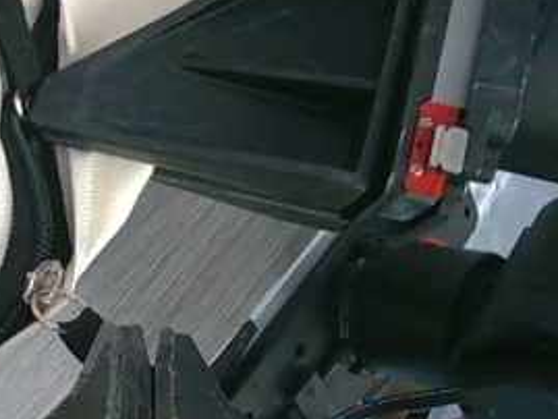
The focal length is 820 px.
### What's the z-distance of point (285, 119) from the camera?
190 millimeters

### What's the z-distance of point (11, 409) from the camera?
263 millimeters

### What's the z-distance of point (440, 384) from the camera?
343 millimeters

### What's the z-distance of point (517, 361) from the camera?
300 millimeters

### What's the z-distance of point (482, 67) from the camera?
171 millimeters

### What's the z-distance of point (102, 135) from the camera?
188 millimeters

